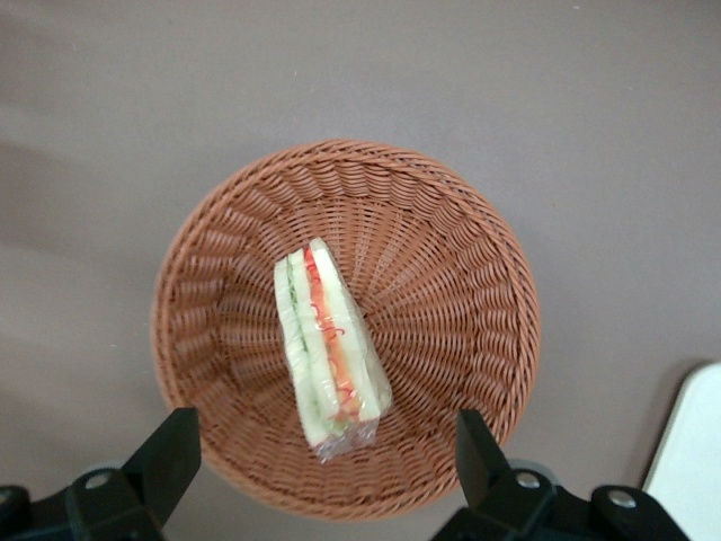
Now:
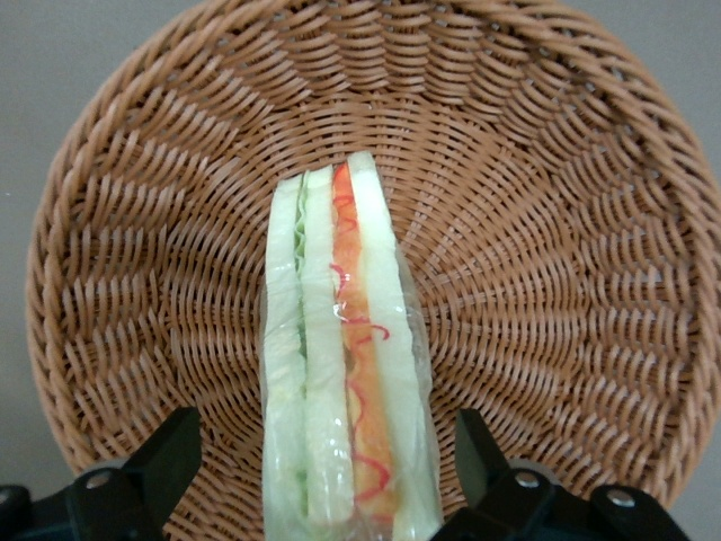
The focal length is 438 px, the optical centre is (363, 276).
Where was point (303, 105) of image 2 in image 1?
[279, 216]
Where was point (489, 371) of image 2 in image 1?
[421, 343]
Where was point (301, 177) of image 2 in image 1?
[286, 258]
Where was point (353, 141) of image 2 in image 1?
[311, 230]
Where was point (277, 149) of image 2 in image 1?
[270, 244]
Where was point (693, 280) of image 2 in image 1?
[506, 267]
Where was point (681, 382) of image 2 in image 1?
[517, 323]
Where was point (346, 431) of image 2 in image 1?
[331, 379]
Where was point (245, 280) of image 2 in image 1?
[267, 322]
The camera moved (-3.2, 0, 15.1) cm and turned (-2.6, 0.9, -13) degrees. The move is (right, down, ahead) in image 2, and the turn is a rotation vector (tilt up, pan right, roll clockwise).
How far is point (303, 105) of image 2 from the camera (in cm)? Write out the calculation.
Same point in image 1: (279, 216)
Lens distortion: small
With the camera's turn undone = (279, 216) rotated by (2.6, -0.9, 13) degrees = (289, 177)
Parallax in y = 177 - 105 = 72 px
Pixels from centre = 177 - 276 = -99 px
Depth = (focal length × move down - pixels from centre × move ahead) / parallax = (438 × 0 - (-99) × 15.1) / 72 = (0 - (-1494.9)) / 72 = 1494.9 / 72 = 20.8 cm
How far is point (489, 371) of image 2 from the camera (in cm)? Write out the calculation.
Same point in image 1: (421, 343)
Lens distortion: small
With the camera's turn undone = (421, 343) rotated by (2.6, -0.9, 13) degrees = (400, 333)
Parallax in x = 400 - 489 = -89 px
Pixels from centre = 400 - 363 = 37 px
Depth = (focal length × move right - pixels from centre × move ahead) / parallax = (438 × (-3.2) - 37 × 15.1) / (-89) = (-1401.6 - 558.7) / (-89) = -1960.3 / (-89) = 22.0 cm
